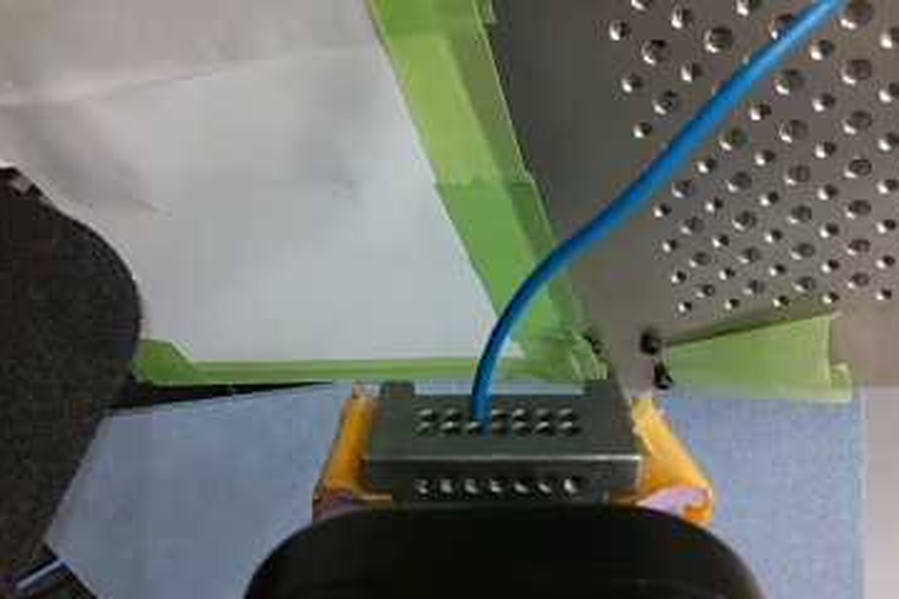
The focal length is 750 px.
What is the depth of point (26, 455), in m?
0.405
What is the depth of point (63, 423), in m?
0.427
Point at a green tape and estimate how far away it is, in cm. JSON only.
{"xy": [770, 363], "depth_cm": 34.9}
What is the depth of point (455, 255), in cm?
35.9
